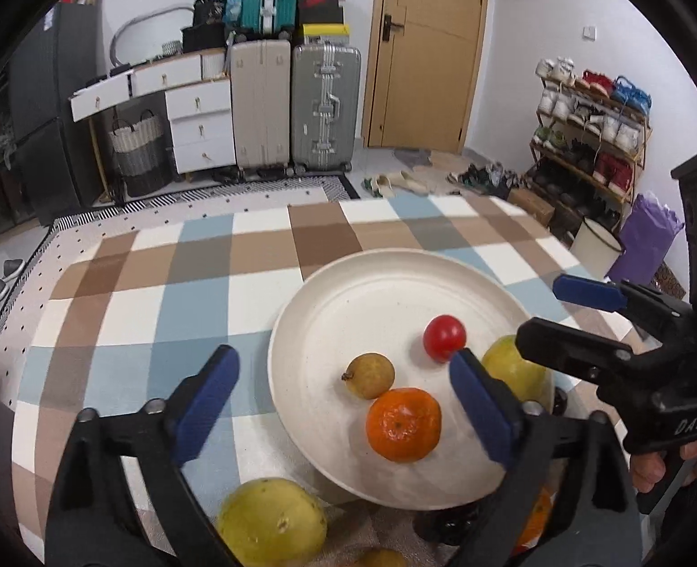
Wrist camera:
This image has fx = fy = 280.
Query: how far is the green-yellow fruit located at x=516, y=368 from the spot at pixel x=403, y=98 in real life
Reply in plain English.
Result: The Euclidean distance from the spot at pixel x=403, y=98 to the green-yellow fruit located at x=516, y=368 measures 212.1 cm.
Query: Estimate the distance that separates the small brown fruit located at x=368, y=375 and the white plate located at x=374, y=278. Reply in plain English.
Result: The Euclidean distance from the small brown fruit located at x=368, y=375 to the white plate located at x=374, y=278 measures 9.8 cm.
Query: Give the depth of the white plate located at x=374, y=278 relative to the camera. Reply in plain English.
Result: The depth of the white plate located at x=374, y=278 is 23.2 cm.
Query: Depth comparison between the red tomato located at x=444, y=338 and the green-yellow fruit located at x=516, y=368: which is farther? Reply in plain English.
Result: Comparing the red tomato located at x=444, y=338 with the green-yellow fruit located at x=516, y=368, the object at greater depth is the red tomato.
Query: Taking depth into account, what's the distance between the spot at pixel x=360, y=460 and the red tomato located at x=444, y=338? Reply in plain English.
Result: The distance separating the spot at pixel x=360, y=460 and the red tomato located at x=444, y=338 is roughly 9.6 cm.
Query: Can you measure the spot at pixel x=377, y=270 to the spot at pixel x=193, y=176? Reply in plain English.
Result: The distance from the spot at pixel x=377, y=270 to the spot at pixel x=193, y=176 is 155.3 cm.
